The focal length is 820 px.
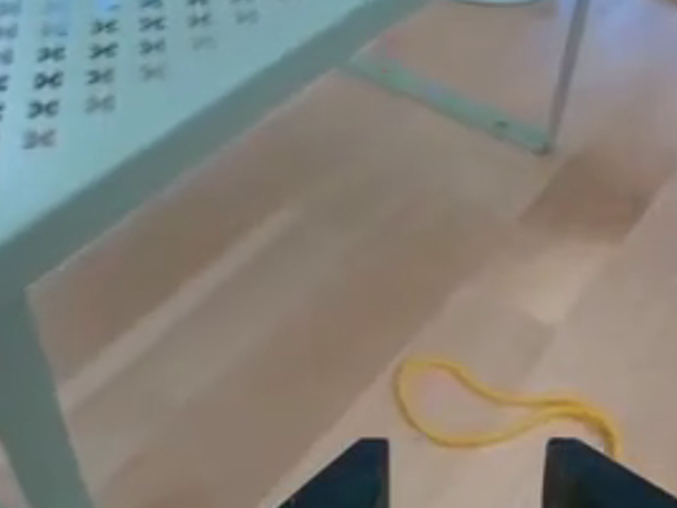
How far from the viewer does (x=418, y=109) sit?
453mm

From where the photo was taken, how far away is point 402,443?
0.970 feet

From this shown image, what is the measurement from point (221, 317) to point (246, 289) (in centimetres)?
1.9

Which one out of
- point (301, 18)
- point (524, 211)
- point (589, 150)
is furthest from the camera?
point (589, 150)

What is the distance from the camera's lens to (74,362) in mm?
321

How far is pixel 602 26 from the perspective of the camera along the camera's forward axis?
1.735 feet

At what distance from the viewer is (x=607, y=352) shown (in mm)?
330

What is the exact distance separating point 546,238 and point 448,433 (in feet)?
0.40

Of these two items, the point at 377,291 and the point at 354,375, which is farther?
the point at 377,291

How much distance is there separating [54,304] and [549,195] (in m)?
0.23

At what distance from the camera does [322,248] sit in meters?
0.37

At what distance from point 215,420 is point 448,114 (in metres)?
0.23

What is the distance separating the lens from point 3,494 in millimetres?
278

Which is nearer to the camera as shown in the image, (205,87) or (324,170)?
(205,87)

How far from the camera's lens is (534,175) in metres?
0.41

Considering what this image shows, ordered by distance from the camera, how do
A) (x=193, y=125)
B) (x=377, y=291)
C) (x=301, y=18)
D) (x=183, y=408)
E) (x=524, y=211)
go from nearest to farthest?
(x=193, y=125) < (x=301, y=18) < (x=183, y=408) < (x=377, y=291) < (x=524, y=211)

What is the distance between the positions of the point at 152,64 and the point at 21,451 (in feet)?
0.30

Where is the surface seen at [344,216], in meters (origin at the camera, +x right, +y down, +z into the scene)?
(0.004, -0.017, 0.388)

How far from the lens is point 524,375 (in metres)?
0.32

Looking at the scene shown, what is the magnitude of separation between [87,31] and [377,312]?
0.18 metres

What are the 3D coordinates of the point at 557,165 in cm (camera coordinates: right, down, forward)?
(11.3, -4.5, 42.1)

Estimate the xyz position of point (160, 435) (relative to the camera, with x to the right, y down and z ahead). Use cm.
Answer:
(-6.4, 6.6, 29.7)

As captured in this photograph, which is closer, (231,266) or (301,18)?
(301,18)
